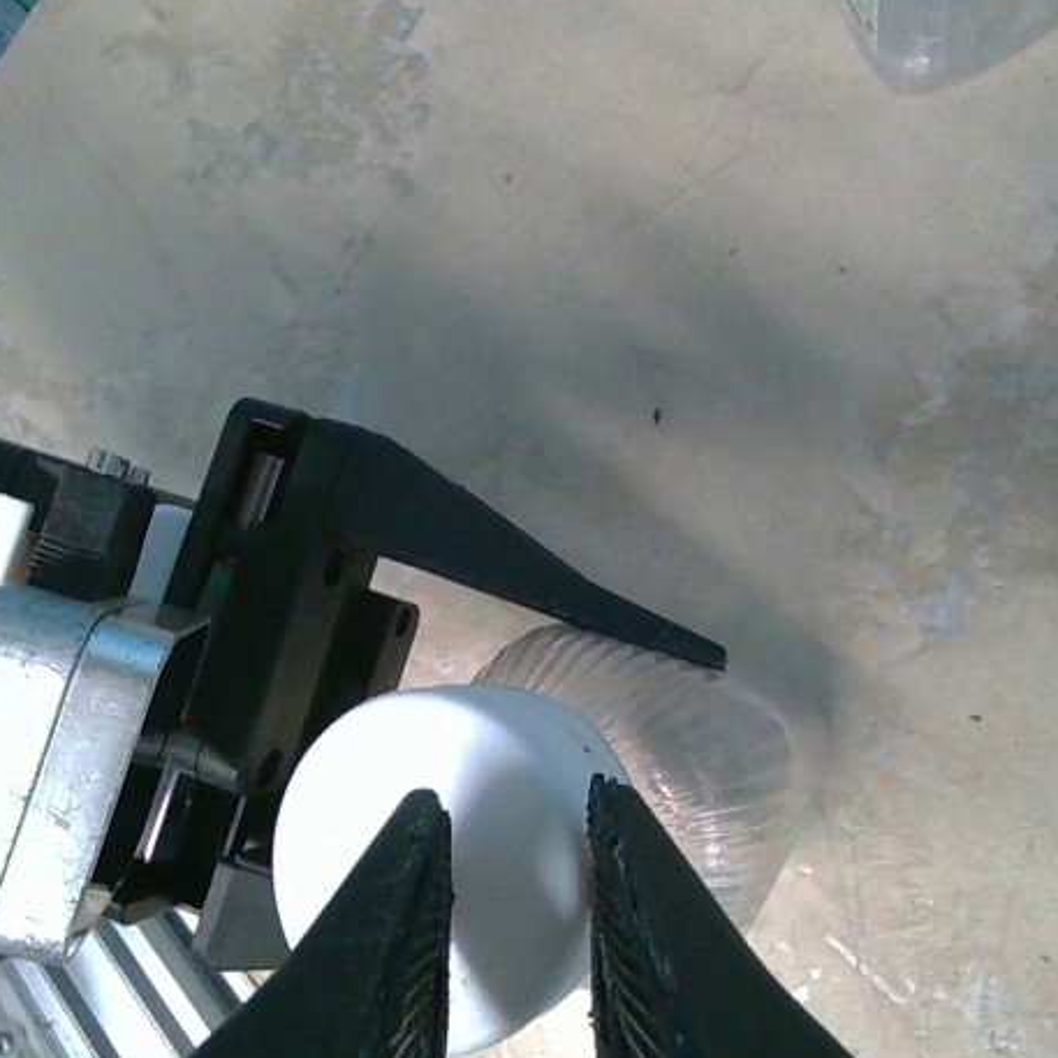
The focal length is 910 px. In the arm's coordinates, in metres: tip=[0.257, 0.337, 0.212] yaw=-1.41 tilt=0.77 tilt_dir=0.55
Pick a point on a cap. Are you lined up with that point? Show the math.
Cap: pixel (348, 834)
Going straight down, the gripper lands at: (528, 831)
Error right in the picture ≈ -0.021 m
Error up in the picture ≈ -0.001 m
Picture right, in the arm's axes = (cos(yaw), sin(yaw)) = (cos(-1.41), sin(-1.41)) = (0.160, -0.987)
Picture up, in the arm's axes = (-sin(yaw), cos(yaw)) = (0.987, 0.160)
Move = error right · picture right + error up · picture up = -0.021 · (0.160, -0.987) + (-0.001) · (0.987, 0.160) = (-0.004, 0.021) m
New position = tip + move = (0.257, 0.337) + (-0.004, 0.021) = (0.253, 0.358) m
Length of the move = √((-0.004)² + 0.021²) = 0.021 m
Lined up (within 0.02 m)? 0.021 ≥ 0.02, so no
